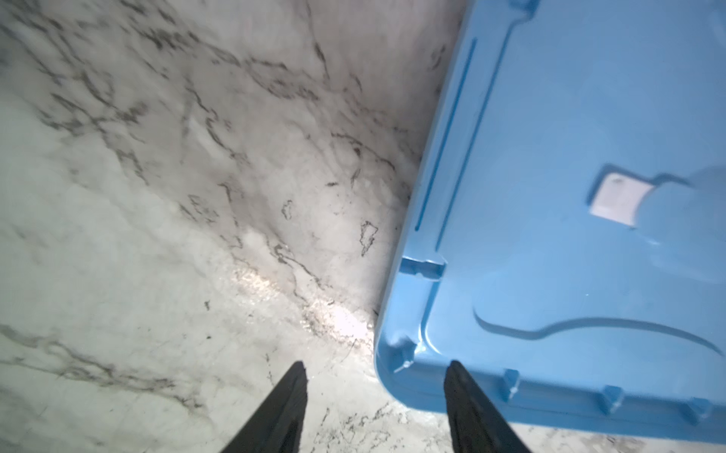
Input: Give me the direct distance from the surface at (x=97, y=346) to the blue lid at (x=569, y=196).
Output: About 0.237 metres
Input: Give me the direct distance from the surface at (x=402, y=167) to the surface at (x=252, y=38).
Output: About 0.071 metres
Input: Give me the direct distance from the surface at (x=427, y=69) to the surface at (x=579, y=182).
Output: About 0.083 metres
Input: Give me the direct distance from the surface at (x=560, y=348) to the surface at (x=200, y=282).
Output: About 0.195 metres
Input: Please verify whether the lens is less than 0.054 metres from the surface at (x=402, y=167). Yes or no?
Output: No
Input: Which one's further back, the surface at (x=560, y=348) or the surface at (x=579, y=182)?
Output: The surface at (x=560, y=348)
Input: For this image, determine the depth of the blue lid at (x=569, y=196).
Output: About 0.116 metres
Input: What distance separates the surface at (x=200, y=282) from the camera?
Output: About 0.119 metres
